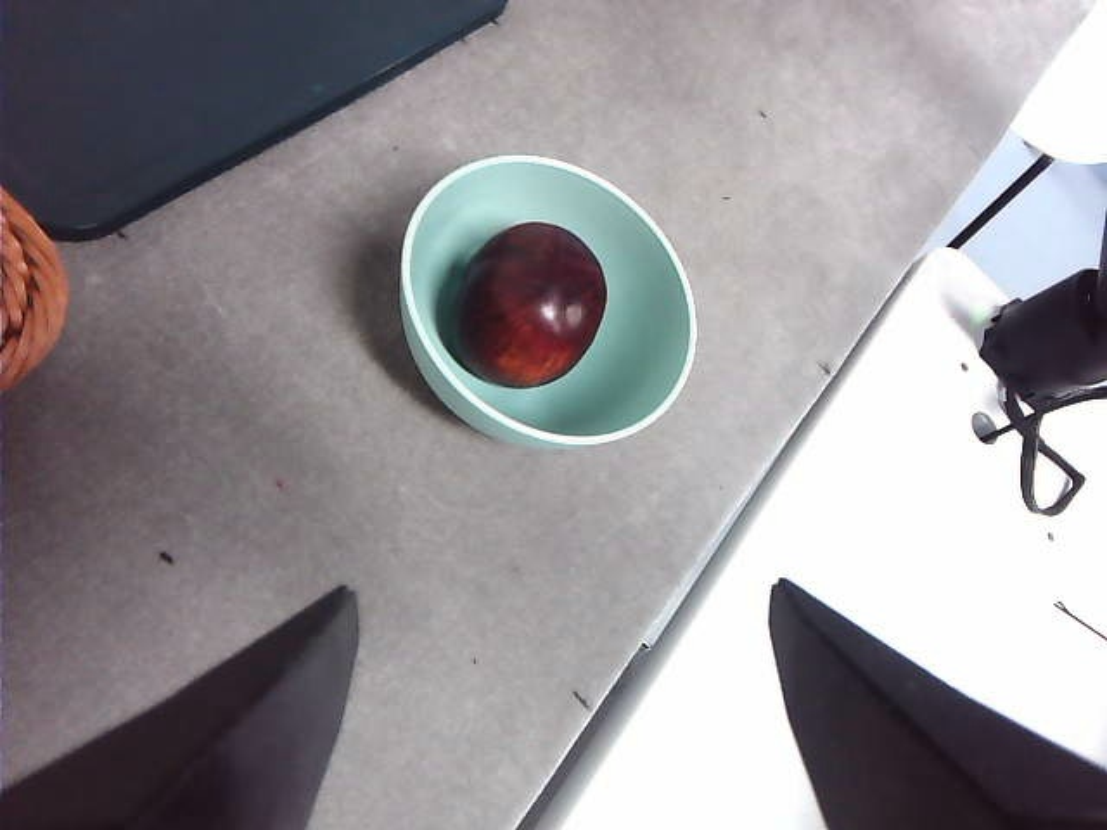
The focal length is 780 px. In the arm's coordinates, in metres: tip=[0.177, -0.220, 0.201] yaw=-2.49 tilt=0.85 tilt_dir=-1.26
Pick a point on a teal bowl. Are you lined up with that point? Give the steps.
Teal bowl: at (628, 379)
Where the gripper would land if it went straight down: (388, 702)
Error right in the image: about 0.082 m
Error up in the image: about 0.125 m
Image right, in the arm's axes = (cos(yaw), sin(yaw)) = (cos(-2.49), sin(-2.49)) = (-0.795, -0.606)
Image up, in the arm's axes = (-sin(yaw), cos(yaw)) = (0.606, -0.795)
Move = error right * image right + error up * image up = 0.082 * (-0.795, -0.606) + 0.125 * (0.606, -0.795) = (0.011, -0.149) m
New position = tip + move = (0.177, -0.220) + (0.011, -0.149) = (0.188, -0.369) m
Distance to move = sqrt(0.011^2 + (-0.149)^2) = 0.149 m
Lined up (within 0.02 m)? 0.149 >= 0.02, so no
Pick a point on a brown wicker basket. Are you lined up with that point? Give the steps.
Brown wicker basket: at (31, 275)
Where the gripper would land if it went straight down: (388, 702)
Error right in the image: about -0.118 m
Error up in the image: about 0.101 m
Image right, in the arm's axes = (cos(yaw), sin(yaw)) = (cos(-2.49), sin(-2.49)) = (-0.795, -0.606)
Image up, in the arm's axes = (-sin(yaw), cos(yaw)) = (0.606, -0.795)
Move = error right * image right + error up * image up = -0.118 * (-0.795, -0.606) + 0.101 * (0.606, -0.795) = (0.155, -0.009) m
New position = tip + move = (0.177, -0.220) + (0.155, -0.009) = (0.332, -0.229) m
Distance to move = sqrt(0.155^2 + (-0.009)^2) = 0.155 m
Lined up (within 0.02 m)? 0.155 >= 0.02, so no
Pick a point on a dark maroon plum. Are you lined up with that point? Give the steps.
Dark maroon plum: at (531, 298)
Where the gripper would land if it went straight down: (388, 702)
Error right in the image: about 0.028 m
Error up in the image: about 0.133 m
Image right, in the arm's axes = (cos(yaw), sin(yaw)) = (cos(-2.49), sin(-2.49)) = (-0.795, -0.606)
Image up, in the arm's axes = (-sin(yaw), cos(yaw)) = (0.606, -0.795)
Move = error right * image right + error up * image up = 0.028 * (-0.795, -0.606) + 0.133 * (0.606, -0.795) = (0.058, -0.123) m
New position = tip + move = (0.177, -0.220) + (0.058, -0.123) = (0.235, -0.343) m
Distance to move = sqrt(0.058^2 + (-0.123)^2) = 0.136 m
Lined up (within 0.02 m)? 0.136 >= 0.02, so no
